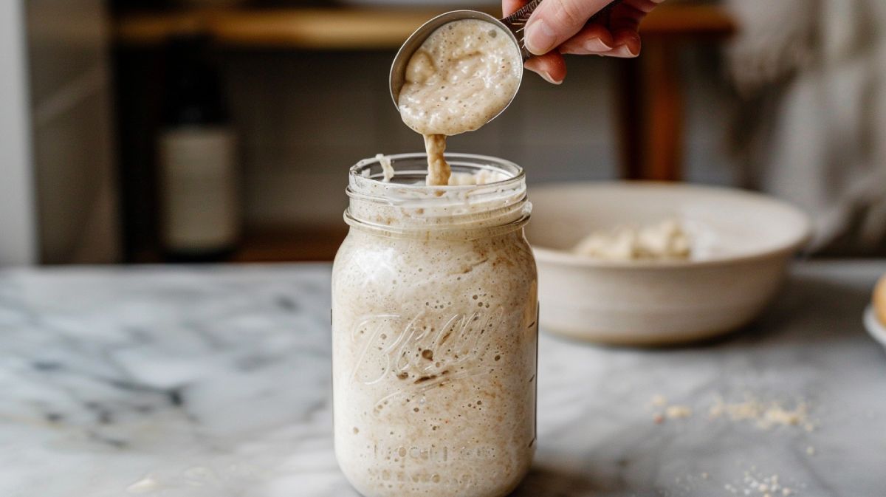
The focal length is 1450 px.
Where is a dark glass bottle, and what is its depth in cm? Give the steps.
Location: (196, 159)
Edge pixels: (190, 36), (202, 260)
Size in the image = √((202 - 190)² + (260 - 36)²) = 224 px
Physical size ≈ 24.5 cm
Distance from the camera = focal length × physical size / size in the image = 1450 × 24.5 / 224 = 158.6 cm
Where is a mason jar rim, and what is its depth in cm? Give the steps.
Location: (437, 199)
Edge pixels: (348, 195), (526, 199)
Size in the image = √((526 - 348)² + (199 - 195)²) = 178 px
Physical size ≈ 9.4 cm
Distance from the camera = focal length × physical size / size in the image = 1450 × 9.4 / 178 = 76.6 cm
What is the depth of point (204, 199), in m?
1.595
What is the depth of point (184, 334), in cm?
101.5
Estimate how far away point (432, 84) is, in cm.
80.1
